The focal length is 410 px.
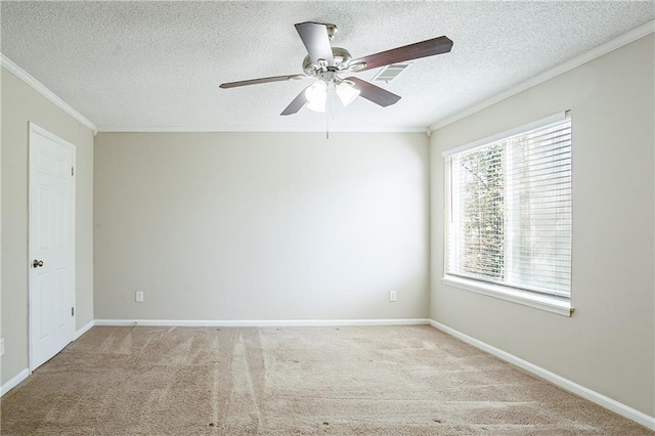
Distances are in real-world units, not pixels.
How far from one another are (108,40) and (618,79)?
3238 mm

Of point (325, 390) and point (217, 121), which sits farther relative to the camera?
point (217, 121)

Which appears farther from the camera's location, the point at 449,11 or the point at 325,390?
the point at 325,390

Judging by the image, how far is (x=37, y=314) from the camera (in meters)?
3.36

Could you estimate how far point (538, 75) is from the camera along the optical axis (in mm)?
3166

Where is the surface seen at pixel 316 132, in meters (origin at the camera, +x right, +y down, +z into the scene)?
(-0.13, -1.03, 4.88)

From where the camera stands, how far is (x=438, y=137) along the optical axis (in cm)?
472

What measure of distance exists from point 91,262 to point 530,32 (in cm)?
480

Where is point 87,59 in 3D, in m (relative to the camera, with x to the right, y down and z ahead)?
(-1.67, -1.10, 2.83)

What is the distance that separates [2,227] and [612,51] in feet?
14.1

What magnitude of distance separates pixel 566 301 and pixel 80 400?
3.52 m

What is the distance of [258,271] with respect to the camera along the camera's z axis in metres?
4.81

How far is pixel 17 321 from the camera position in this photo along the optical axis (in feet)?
10.1

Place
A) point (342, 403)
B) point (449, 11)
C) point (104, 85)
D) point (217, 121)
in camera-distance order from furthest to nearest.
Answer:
point (217, 121), point (104, 85), point (342, 403), point (449, 11)

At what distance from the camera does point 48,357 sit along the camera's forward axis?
352cm

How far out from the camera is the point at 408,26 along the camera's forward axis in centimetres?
237

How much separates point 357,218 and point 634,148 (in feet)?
9.36

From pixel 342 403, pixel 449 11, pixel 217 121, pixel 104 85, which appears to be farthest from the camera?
pixel 217 121

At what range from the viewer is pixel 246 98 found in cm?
371

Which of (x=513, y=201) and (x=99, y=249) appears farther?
(x=99, y=249)

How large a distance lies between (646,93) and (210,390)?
11.2 ft

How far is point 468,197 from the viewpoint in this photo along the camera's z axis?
4.27 meters

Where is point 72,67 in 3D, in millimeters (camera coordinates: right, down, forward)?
(-1860, -1100, 2961)
